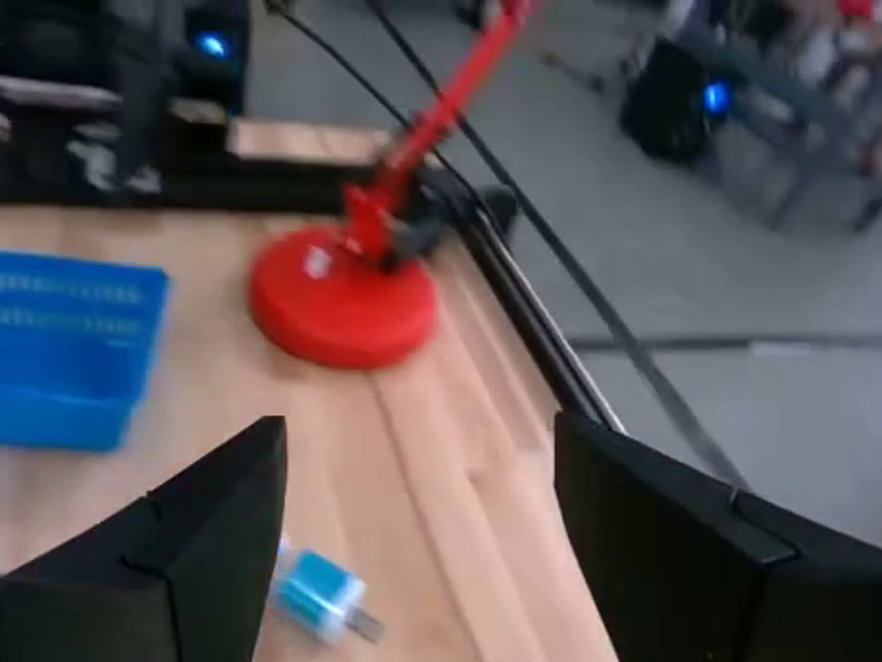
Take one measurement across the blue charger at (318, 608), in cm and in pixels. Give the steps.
Real size ≈ 3.4 cm
Endpoints: (305, 631), (344, 567)
Size in pixels = √((344 − 305)² + (631 − 567)²) = 75 px
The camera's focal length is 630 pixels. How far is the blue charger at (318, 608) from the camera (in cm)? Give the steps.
Distance = focal length × real size / size in pixels = 630 × 3.4 / 75 = 28.6 cm
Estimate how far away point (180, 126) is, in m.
0.35
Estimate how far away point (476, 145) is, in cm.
275.6
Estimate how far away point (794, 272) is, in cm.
249.2
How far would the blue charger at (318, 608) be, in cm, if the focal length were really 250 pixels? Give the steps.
Distance = focal length × real size / size in pixels = 250 × 3.4 / 75 = 11.3 cm
